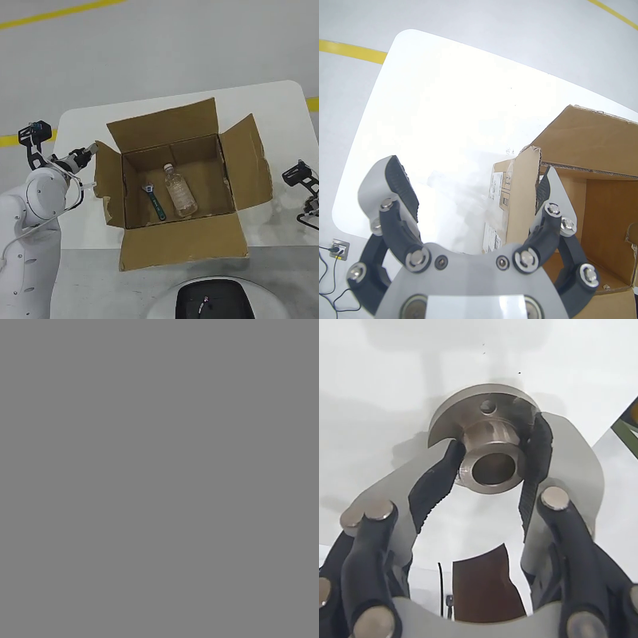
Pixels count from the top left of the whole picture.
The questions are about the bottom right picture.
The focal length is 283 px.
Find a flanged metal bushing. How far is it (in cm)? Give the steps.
Position in the image: (491, 468)
Edges: (468, 487), (491, 384)
Apparent size = √((491 − 468)² + (487 − 384)²) = 106 px
Physical size ≈ 4.4 cm
Distance from the camera = focal length × physical size / apparent size = 283 × 4.4 / 106 = 11.7 cm
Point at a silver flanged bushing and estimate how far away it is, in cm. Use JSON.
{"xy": [487, 416], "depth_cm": 11.9}
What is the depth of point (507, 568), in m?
0.71
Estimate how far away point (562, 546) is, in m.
0.07
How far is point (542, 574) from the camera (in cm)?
7.9
